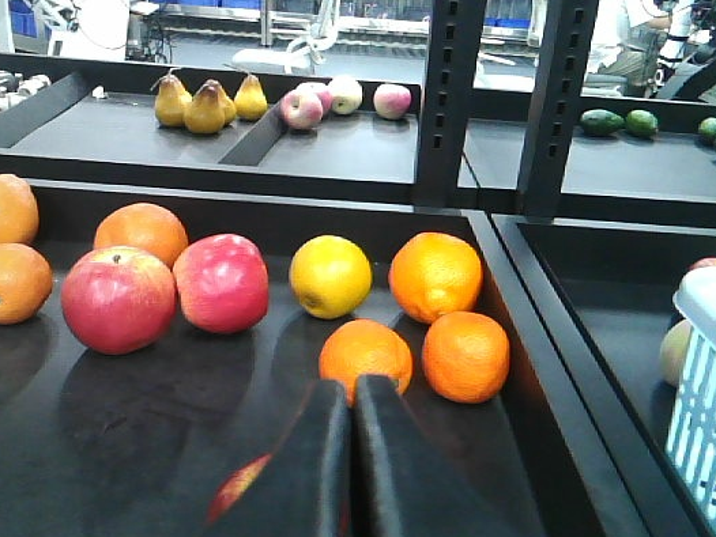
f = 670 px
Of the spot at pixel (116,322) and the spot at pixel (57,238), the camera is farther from the spot at pixel (57,238).
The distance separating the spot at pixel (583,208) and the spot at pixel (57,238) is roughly 67 cm.
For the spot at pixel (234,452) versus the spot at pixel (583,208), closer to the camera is the spot at pixel (234,452).
